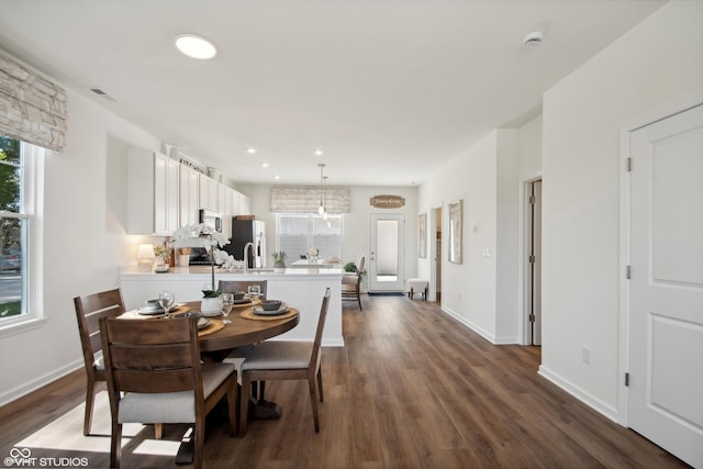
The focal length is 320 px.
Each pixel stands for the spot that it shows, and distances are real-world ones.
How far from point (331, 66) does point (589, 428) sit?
123 inches

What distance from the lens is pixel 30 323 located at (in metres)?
2.56

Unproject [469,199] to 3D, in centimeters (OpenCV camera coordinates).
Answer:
(174, -52, 476)

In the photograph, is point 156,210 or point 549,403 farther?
point 156,210

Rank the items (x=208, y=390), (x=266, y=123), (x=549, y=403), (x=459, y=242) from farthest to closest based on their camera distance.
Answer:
1. (x=459, y=242)
2. (x=266, y=123)
3. (x=549, y=403)
4. (x=208, y=390)

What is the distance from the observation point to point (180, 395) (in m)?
1.59

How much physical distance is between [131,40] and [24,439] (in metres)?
2.61

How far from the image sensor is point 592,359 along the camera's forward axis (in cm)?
243

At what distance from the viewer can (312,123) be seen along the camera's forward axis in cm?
368

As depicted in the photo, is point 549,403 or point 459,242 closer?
point 549,403

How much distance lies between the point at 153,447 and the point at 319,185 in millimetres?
6277

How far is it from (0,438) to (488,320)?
4447mm

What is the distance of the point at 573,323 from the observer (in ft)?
8.64

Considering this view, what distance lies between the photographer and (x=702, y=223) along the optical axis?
1720 mm

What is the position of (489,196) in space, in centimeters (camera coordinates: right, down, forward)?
(177, -49, 414)

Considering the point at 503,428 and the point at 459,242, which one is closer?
the point at 503,428

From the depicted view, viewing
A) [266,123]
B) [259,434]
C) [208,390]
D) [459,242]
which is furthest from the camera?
[459,242]

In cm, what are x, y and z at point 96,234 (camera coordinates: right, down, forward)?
(-257, 0, 324)

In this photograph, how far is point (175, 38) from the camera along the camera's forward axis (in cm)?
215

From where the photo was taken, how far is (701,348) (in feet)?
5.65

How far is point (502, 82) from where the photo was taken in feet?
9.02

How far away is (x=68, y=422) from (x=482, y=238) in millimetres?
4398

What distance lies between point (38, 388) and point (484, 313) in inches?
180
